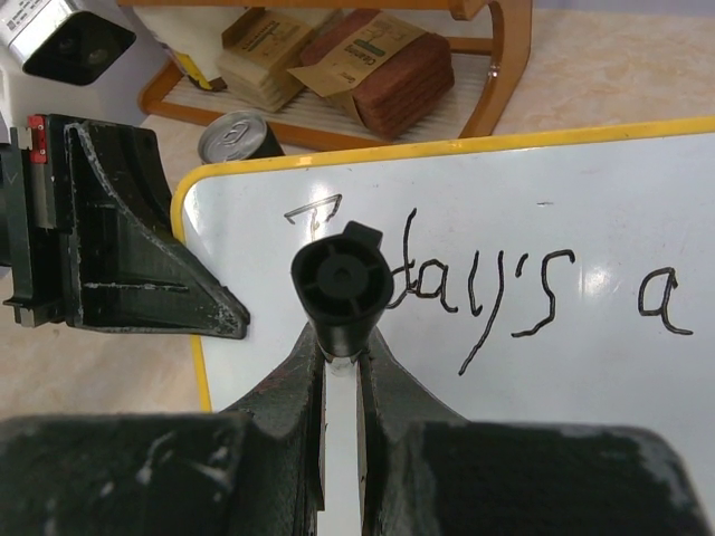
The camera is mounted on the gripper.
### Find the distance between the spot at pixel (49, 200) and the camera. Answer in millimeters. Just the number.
195

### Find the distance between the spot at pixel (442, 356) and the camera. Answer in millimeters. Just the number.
199

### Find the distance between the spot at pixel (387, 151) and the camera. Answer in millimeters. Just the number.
187

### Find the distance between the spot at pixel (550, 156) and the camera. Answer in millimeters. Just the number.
170

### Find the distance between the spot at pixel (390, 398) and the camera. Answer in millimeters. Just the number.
84

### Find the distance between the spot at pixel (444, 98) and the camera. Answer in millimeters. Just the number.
463

